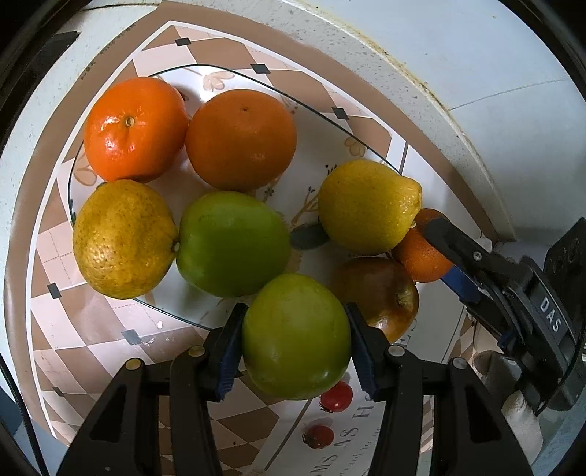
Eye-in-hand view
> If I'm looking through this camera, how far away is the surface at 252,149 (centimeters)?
9.8 cm or so.
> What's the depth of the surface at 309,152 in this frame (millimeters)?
155 mm from the camera.
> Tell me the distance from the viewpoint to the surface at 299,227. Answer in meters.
It's 0.158 m away.
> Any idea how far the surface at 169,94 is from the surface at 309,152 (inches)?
My estimate is 4.2 in.
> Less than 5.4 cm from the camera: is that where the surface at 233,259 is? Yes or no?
No.
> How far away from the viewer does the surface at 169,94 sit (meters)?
0.079 m or so.
